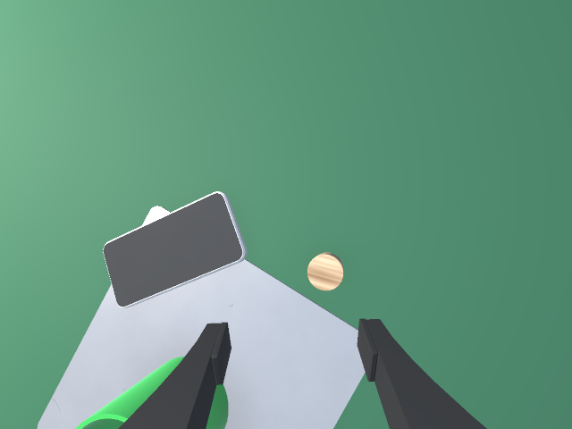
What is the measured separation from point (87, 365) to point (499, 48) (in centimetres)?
49.4

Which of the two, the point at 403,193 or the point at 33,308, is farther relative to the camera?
the point at 33,308

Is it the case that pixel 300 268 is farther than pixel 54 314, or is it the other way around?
pixel 54 314

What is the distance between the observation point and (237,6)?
0.273 meters

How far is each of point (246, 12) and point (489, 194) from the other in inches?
11.47

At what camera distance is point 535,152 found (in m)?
0.203

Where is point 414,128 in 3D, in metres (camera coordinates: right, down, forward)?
(0.112, -0.075, 0.224)

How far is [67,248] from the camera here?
0.294m

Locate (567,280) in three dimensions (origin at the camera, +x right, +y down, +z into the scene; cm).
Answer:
(21.0, 4.9, 19.2)

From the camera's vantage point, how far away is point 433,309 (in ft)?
0.687

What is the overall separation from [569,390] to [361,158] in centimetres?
22.9

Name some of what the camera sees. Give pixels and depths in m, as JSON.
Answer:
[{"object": "phone", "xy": [174, 250], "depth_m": 0.253}, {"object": "cylinder", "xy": [325, 272], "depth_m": 0.203}]

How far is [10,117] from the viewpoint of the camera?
332mm

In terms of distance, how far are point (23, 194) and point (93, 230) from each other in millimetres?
117

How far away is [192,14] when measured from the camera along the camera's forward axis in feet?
0.933

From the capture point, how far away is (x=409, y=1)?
235mm

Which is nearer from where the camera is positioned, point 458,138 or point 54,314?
point 458,138

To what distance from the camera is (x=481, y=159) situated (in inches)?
8.32
